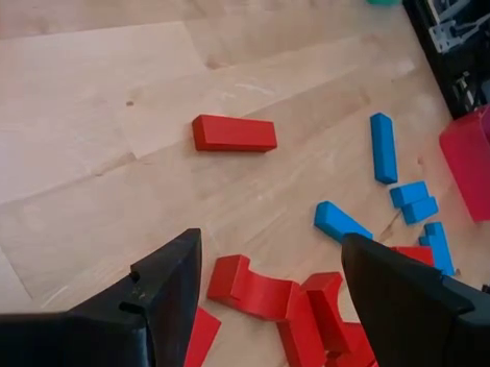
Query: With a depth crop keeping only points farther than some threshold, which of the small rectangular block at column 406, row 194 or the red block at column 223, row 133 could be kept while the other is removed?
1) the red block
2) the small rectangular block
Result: 2
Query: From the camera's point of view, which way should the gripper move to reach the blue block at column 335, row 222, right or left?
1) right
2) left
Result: 1
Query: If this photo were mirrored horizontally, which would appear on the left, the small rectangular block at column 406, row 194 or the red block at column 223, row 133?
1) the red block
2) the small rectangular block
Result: 2
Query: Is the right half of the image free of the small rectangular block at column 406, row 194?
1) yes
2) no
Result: 2
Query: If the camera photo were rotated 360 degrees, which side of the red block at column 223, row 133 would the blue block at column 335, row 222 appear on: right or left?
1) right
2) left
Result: 1
